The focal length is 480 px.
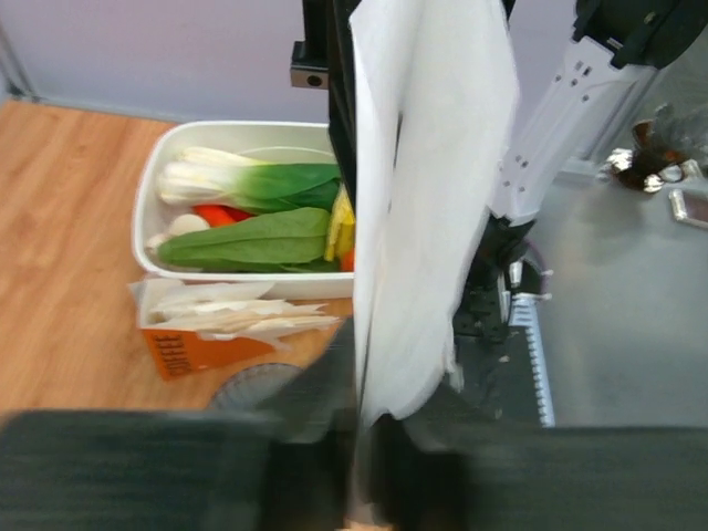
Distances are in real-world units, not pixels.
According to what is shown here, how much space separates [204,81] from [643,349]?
2.602 feet

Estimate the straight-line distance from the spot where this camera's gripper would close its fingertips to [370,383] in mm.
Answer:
66

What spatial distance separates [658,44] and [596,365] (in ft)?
1.268

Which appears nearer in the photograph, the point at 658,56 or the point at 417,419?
the point at 417,419

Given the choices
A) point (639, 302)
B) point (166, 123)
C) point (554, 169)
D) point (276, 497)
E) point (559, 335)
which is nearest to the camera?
point (276, 497)

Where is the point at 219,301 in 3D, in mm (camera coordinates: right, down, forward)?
(-136, 37, 491)

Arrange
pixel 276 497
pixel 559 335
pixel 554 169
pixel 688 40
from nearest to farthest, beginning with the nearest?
1. pixel 276 497
2. pixel 688 40
3. pixel 554 169
4. pixel 559 335

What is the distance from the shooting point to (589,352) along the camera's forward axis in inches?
24.23

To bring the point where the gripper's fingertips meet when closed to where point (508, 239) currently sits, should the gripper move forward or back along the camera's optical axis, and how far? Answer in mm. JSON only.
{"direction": "forward", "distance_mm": 408}

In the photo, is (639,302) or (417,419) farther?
(639,302)

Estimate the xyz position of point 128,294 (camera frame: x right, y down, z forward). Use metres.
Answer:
(-0.279, 0.037, 0.604)

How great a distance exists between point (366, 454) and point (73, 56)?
0.930 metres

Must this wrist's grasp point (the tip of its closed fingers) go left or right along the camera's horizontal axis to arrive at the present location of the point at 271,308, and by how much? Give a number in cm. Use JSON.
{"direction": "left", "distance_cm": 8.8}

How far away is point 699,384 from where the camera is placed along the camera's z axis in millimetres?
602

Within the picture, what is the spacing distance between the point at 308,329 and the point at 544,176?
32.6cm

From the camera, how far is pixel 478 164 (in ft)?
0.230

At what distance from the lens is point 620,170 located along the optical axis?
0.826 metres

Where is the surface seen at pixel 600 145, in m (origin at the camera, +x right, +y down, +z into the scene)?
(0.435, -0.212, 0.826)

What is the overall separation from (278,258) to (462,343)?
0.256 meters

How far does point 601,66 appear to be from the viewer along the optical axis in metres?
0.419

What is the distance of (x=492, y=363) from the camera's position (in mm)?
591

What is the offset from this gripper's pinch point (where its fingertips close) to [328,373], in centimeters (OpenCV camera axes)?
(-1.0, 0.3, -5.2)

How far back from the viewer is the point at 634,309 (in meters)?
0.665

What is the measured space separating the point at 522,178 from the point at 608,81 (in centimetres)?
12.4

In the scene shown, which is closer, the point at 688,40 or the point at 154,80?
the point at 688,40

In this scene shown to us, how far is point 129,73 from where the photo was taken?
81.5 centimetres

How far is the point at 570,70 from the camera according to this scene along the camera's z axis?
0.442 metres
